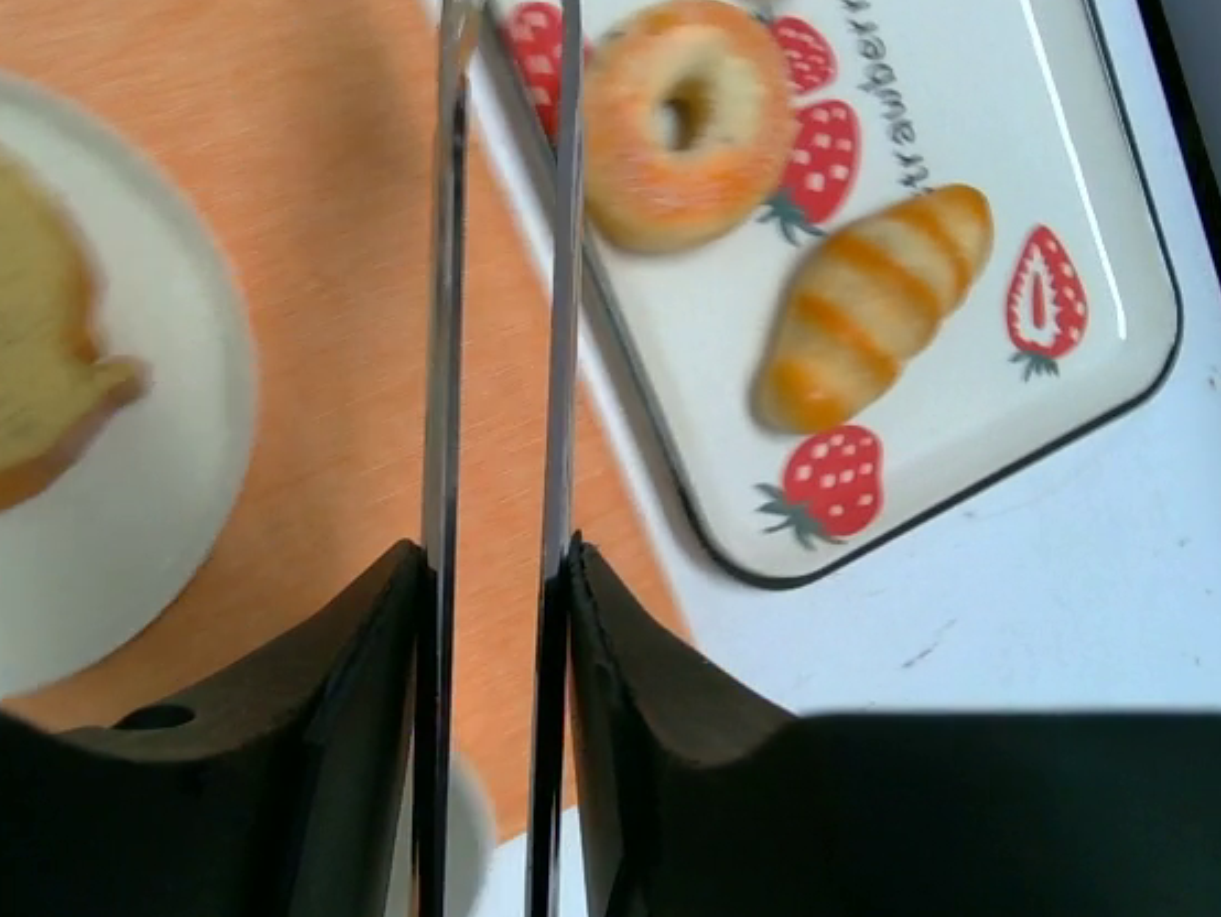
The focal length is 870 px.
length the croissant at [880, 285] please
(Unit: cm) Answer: 12.9 centimeters.
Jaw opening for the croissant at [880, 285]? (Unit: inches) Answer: 2.2 inches.
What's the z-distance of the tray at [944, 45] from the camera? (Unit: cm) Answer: 37.0 centimeters.
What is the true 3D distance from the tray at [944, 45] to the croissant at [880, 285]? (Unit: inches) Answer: 5.0 inches.
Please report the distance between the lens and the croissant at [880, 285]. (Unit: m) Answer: 0.332 meters.
